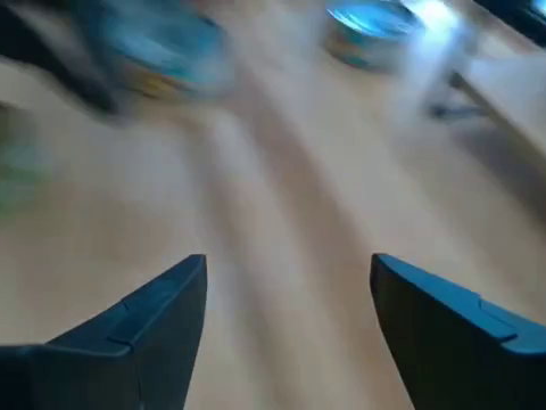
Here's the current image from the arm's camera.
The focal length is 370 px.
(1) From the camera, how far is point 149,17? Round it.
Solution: 12 inches
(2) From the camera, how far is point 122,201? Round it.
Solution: 9 inches
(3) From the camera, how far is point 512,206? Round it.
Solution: 10 inches
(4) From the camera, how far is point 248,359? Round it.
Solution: 7 inches
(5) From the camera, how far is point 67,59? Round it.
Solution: 6 inches
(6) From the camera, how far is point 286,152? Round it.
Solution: 11 inches
